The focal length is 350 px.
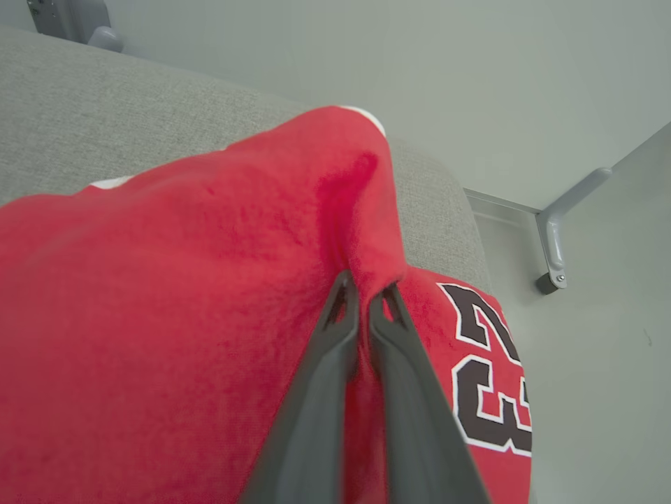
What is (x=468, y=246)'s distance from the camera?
0.963ft

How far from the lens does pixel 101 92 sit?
0.236 metres

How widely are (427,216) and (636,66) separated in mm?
553

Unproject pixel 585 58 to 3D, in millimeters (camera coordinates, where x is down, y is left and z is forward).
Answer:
(-313, -404, 527)

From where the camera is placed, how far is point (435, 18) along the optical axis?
0.493m

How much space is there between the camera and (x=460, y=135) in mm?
669

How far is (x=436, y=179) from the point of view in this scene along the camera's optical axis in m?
0.334

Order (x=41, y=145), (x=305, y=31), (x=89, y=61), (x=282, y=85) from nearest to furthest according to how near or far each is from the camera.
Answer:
1. (x=41, y=145)
2. (x=89, y=61)
3. (x=305, y=31)
4. (x=282, y=85)

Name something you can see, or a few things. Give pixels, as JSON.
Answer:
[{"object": "grey metal bracket", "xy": [557, 239]}]

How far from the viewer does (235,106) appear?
276 mm

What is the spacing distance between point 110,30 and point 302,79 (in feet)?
0.966

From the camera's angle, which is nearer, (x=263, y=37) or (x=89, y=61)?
(x=89, y=61)

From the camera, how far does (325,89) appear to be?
59.5 centimetres

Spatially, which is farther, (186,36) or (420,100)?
(420,100)

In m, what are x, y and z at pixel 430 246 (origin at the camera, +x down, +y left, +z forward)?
(-0.004, -0.076, 0.275)

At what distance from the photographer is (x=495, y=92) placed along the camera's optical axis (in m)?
0.589

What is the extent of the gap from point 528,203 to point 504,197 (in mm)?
67

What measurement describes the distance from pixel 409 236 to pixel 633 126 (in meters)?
0.670
